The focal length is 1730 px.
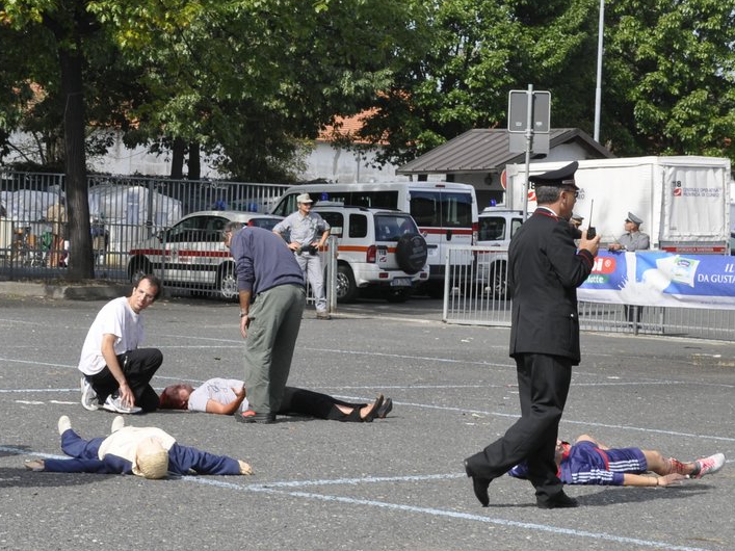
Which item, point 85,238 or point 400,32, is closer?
point 85,238

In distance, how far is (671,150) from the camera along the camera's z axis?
58304 millimetres

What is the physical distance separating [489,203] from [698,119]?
877 cm

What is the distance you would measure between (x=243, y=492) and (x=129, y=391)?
12.1ft

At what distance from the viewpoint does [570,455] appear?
33.4 ft

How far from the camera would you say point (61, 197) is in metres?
39.1

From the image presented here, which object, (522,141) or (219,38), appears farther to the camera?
(219,38)

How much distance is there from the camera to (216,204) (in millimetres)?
40831

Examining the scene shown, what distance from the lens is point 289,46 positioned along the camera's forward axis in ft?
121

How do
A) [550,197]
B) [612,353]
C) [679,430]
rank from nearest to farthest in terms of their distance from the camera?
[550,197] → [679,430] → [612,353]

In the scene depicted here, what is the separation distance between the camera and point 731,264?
2486cm

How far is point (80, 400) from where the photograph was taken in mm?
13944

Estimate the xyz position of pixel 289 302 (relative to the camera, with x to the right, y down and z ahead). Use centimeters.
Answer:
(-58, 20, 1296)

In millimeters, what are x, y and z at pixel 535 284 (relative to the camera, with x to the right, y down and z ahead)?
(896, 47, 9164)

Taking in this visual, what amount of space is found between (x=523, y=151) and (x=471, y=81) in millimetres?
32844

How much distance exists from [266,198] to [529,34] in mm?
16210

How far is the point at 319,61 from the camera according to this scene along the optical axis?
5182 cm

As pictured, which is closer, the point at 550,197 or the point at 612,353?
the point at 550,197

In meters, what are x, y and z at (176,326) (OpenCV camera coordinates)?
(-2.65, 0.71, 23.90)

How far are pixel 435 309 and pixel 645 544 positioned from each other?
2240 centimetres

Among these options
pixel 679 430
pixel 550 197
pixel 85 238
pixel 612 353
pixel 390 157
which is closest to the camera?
pixel 550 197

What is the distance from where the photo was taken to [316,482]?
9.96 meters

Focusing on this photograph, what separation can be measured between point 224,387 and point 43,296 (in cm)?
1654
